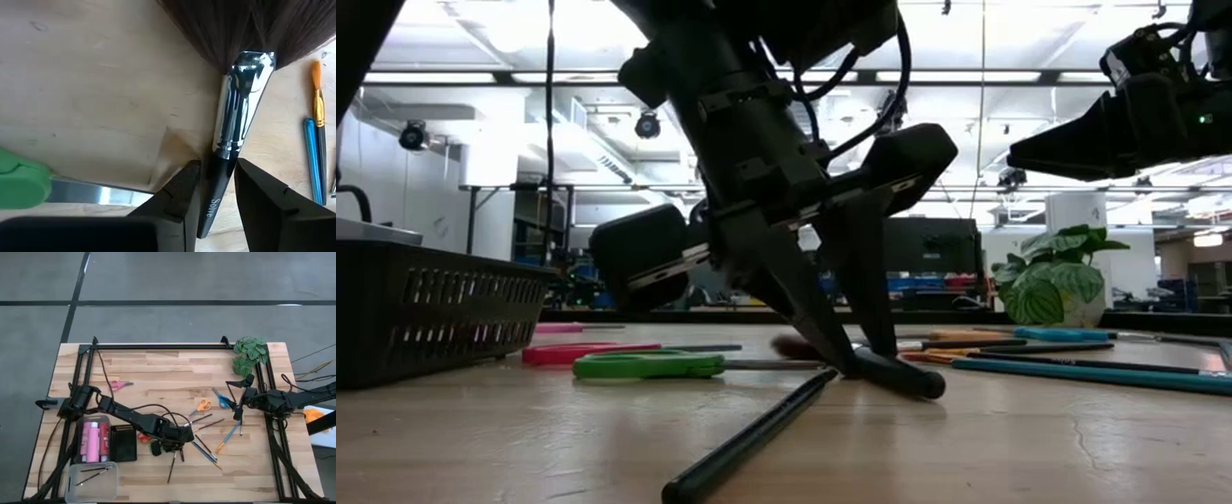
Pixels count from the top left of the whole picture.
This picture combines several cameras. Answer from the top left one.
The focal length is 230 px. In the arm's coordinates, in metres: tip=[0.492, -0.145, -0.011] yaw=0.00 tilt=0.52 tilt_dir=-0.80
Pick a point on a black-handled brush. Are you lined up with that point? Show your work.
Black-handled brush: at (231, 140)
Spot straight below the gripper: (217, 167)
Offset right in the picture: about 0.003 m
Offset up in the picture: about 0.021 m
Picture right, in the arm's axes = (cos(yaw), sin(yaw)) = (cos(0.00), sin(0.00)) = (1.000, 0.000)
Picture up, in the arm's axes = (-sin(yaw), cos(yaw)) = (0.000, 1.000)
Move = offset right * picture right + offset up * picture up = 0.003 * (1.000, 0.000) + 0.021 * (0.000, 1.000) = (0.003, 0.021) m
Target = tip + move = (0.492, -0.145) + (0.003, 0.021) = (0.495, -0.124) m
Distance to move = sqrt(0.003^2 + 0.021^2) = 0.021 m
Lined up (within 0.02 m)? 0.021 >= 0.02, so no
